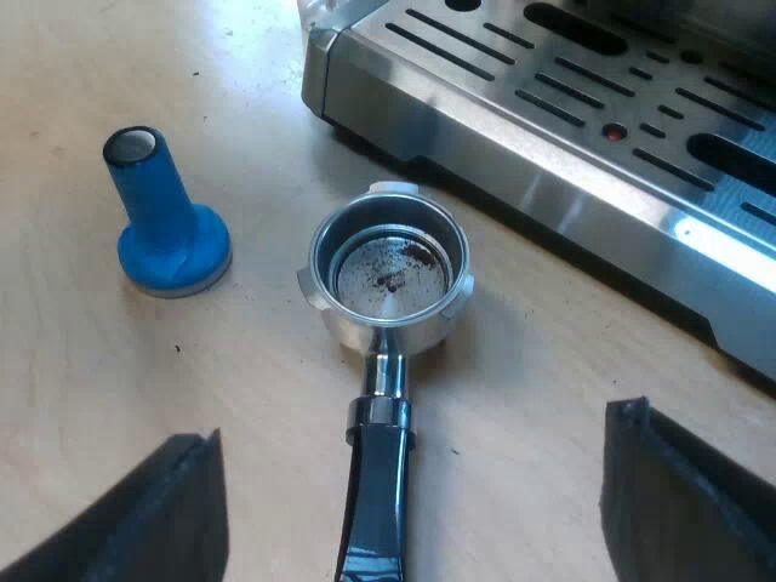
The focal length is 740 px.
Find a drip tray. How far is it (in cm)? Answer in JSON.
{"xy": [621, 130], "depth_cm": 32.5}
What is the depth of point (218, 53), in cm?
44.9
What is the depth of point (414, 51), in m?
0.355
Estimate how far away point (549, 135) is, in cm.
32.2
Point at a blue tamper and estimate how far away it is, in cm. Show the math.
Pixel: (173, 245)
Opposite edges: (104, 148), (203, 287)
Apparent size = sqrt((203 - 104)**2 + (287 - 148)**2) = 171 px
True size ~ 7.6 cm
Distance = focal length * true size / apparent size = 740 * 7.6 / 171 = 32.9 cm
